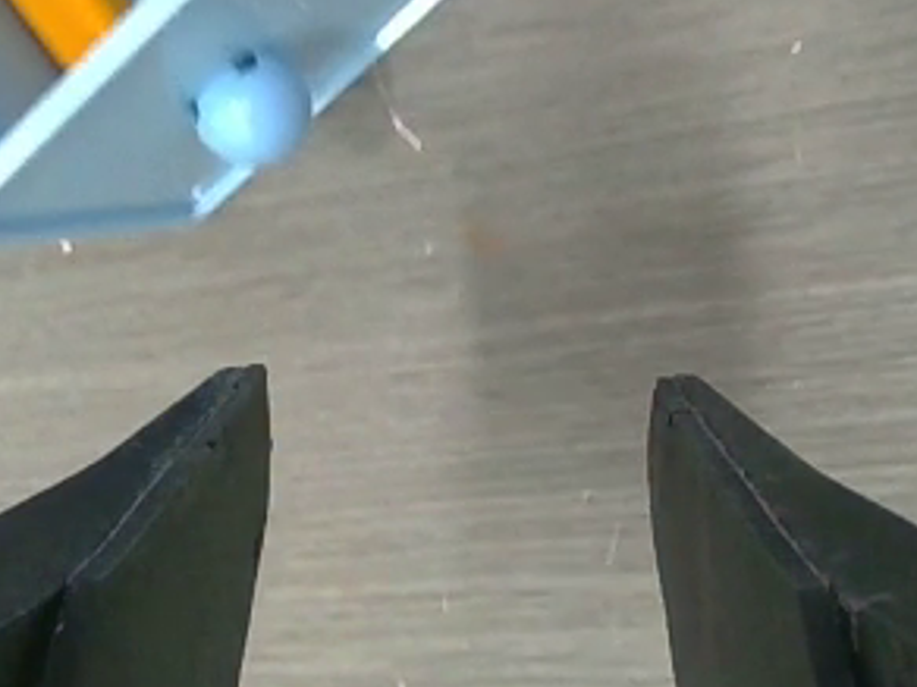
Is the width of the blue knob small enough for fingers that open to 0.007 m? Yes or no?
No

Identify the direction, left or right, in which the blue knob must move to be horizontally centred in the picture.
Right

